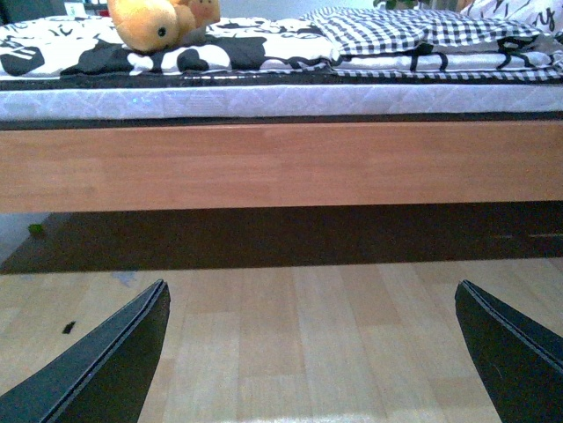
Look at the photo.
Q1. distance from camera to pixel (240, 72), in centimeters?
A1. It's 67.9 cm away.

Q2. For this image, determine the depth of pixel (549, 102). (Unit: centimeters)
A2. Somewhere near 69.6 cm.

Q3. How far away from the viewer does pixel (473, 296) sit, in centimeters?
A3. It's about 9.2 cm away.

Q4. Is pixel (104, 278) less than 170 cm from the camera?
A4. yes

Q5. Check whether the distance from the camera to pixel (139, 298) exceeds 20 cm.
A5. no

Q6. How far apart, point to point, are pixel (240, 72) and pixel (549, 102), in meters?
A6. Around 0.621 m.

